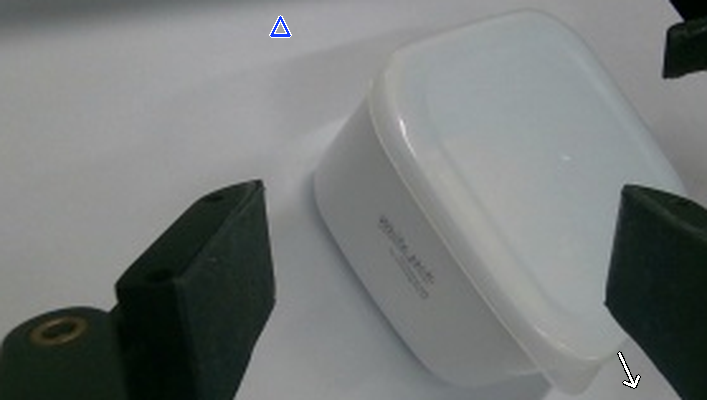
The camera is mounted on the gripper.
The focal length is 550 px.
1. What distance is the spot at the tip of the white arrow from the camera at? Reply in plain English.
The distance between the camera and the spot at the tip of the white arrow comes out to 9.6 inches.
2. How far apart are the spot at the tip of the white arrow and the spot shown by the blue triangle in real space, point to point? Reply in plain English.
Measured in 3D, the distance from the spot at the tip of the white arrow to the spot shown by the blue triangle is 9.0 inches.
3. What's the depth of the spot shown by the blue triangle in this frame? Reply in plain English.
The spot shown by the blue triangle lies at roughly 9.4 inches from the camera.
